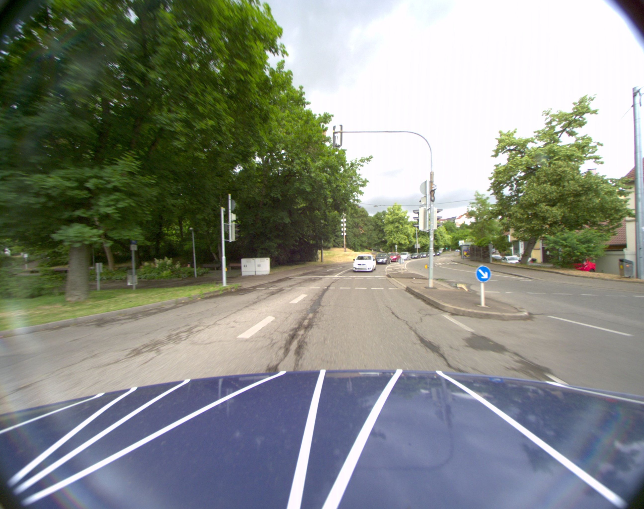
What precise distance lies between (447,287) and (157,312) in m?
12.0

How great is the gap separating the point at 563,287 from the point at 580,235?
247 inches

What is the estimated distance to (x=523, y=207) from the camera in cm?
1582

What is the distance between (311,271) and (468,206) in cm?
2166

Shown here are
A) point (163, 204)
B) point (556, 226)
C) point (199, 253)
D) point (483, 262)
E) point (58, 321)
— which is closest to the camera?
point (58, 321)

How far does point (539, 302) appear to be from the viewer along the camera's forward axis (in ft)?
23.8

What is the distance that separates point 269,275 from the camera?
18.8m

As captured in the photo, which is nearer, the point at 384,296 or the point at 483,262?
the point at 384,296

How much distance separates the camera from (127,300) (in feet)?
30.7

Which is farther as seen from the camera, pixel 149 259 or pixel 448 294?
pixel 149 259

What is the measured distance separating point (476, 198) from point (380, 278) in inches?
868

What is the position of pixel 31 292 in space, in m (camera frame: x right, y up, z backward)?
(-13.85, -1.69, -10.74)

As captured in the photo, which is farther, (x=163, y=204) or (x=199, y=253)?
(x=199, y=253)

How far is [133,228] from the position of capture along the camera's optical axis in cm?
918

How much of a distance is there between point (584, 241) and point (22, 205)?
24.7 m

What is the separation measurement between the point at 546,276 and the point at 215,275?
24.6 metres

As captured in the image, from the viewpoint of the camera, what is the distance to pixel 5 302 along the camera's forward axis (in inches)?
414

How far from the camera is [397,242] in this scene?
206 ft

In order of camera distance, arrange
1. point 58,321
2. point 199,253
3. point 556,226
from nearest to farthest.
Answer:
point 58,321, point 556,226, point 199,253

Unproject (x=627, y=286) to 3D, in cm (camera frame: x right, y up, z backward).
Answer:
(1376, -134, -1022)

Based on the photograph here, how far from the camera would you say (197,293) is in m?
10.5

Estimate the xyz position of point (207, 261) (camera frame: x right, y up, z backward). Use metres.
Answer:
(-17.61, -0.71, -34.47)

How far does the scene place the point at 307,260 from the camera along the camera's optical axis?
31126mm
